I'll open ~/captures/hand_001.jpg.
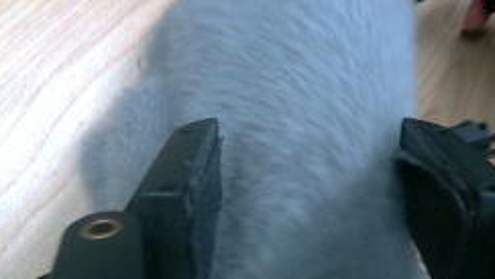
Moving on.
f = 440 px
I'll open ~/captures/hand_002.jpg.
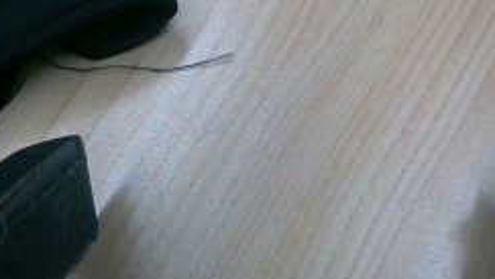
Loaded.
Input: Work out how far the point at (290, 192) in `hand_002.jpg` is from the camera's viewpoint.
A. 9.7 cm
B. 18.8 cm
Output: A
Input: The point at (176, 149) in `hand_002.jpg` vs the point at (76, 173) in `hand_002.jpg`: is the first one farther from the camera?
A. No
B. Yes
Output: B
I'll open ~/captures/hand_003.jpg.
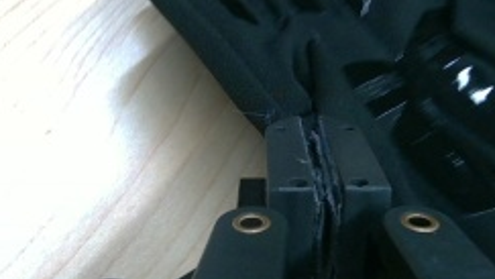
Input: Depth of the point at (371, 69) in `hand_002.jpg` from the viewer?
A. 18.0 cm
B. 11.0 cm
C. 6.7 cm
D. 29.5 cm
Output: B
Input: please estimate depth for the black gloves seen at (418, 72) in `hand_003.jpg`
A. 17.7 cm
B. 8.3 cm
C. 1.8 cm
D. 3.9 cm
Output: A
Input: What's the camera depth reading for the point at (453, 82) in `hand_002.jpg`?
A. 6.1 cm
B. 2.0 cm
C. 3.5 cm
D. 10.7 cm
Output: D
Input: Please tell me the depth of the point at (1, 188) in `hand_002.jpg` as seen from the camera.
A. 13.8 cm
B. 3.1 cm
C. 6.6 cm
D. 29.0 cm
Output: C
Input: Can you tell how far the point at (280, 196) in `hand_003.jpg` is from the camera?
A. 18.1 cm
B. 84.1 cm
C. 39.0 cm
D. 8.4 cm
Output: D
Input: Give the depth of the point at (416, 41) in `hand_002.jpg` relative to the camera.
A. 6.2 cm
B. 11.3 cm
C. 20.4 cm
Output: B
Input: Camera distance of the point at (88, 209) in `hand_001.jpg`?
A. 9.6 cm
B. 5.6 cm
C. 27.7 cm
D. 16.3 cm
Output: D
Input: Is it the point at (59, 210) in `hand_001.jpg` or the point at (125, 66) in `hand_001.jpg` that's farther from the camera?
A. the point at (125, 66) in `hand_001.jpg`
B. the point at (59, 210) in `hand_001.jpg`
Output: A
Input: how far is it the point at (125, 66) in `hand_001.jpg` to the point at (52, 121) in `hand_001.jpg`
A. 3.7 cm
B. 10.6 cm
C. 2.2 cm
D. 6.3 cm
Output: A
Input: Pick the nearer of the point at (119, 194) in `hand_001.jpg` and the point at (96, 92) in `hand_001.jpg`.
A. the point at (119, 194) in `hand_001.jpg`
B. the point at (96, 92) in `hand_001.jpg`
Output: A
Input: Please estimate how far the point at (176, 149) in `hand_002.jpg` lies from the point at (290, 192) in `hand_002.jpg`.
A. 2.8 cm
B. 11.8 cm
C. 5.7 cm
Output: A
